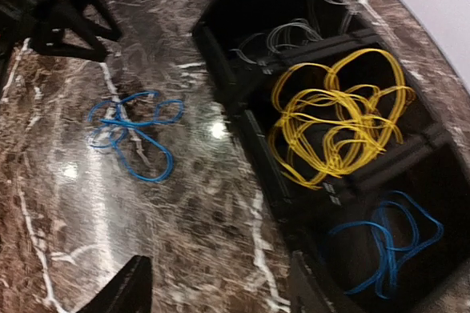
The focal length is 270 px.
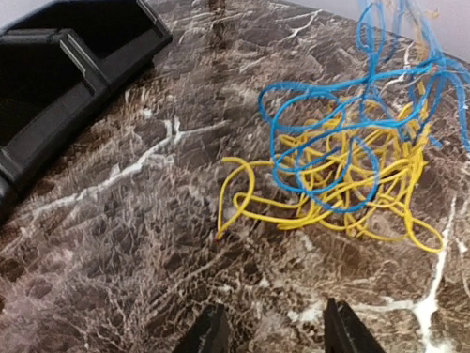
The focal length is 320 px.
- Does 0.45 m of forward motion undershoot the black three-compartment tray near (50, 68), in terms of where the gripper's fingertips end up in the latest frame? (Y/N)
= N
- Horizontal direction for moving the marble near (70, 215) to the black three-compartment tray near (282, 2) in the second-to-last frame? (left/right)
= right
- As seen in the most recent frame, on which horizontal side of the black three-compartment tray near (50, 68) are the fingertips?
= right
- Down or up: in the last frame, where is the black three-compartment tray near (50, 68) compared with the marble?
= up
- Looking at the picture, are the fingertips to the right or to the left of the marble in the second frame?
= right
